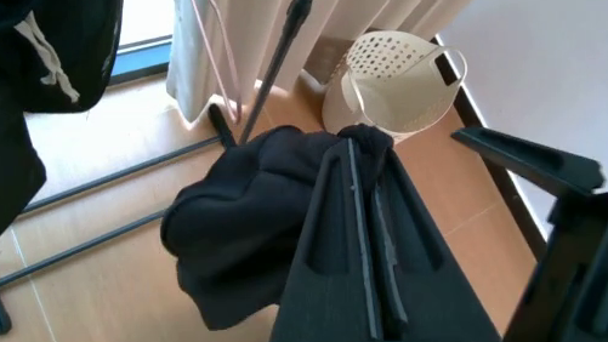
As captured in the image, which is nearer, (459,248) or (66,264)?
(66,264)

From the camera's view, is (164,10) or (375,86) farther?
(375,86)

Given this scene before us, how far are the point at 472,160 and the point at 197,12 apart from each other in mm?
1326

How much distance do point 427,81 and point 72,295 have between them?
1311 mm

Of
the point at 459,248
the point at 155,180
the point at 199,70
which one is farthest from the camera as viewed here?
the point at 459,248

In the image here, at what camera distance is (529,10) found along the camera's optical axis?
4.280 feet

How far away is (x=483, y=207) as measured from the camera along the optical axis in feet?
5.399

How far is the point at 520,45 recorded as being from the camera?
4.523 feet

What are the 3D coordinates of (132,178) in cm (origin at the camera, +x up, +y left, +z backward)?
(-2.4, 53.0, -126.2)

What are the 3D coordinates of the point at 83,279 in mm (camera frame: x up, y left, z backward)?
(-303, 615, -1139)

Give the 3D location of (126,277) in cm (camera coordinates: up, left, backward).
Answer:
(-30.6, 51.1, -117.2)

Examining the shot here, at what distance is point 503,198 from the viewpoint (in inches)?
66.28

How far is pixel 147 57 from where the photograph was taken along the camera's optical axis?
1.310 meters

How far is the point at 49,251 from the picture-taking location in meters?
1.137

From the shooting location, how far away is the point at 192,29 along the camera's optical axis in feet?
2.931

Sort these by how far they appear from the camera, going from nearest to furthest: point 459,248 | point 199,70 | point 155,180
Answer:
1. point 199,70
2. point 155,180
3. point 459,248

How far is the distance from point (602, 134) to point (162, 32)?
1.494 m

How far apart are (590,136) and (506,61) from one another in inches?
15.76

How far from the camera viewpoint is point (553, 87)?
1.329 meters

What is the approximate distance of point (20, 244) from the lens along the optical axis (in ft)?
3.687

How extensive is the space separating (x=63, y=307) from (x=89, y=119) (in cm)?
55.5

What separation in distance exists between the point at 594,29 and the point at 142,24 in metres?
1.399

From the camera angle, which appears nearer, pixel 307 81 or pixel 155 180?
pixel 155 180
